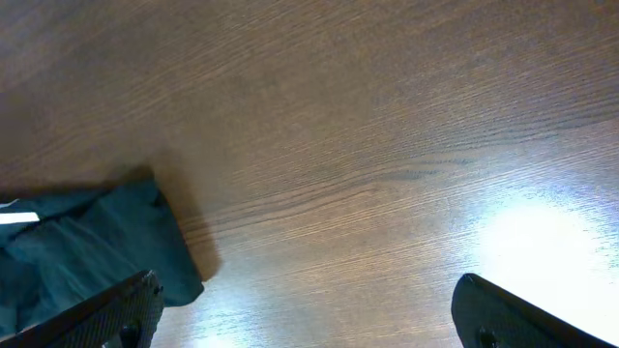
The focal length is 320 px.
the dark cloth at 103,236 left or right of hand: left
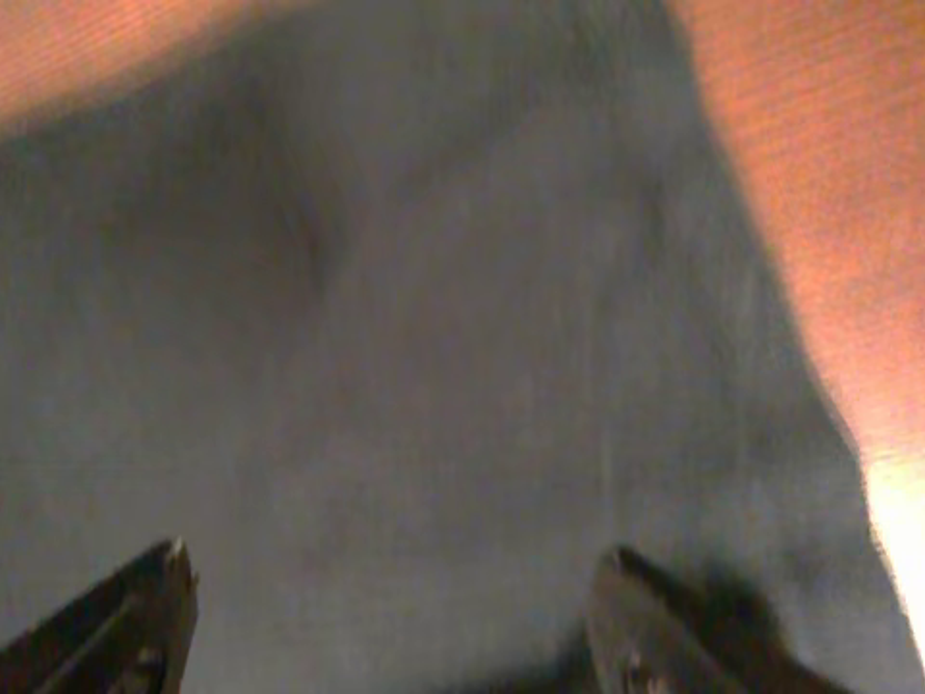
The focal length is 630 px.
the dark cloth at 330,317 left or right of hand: left
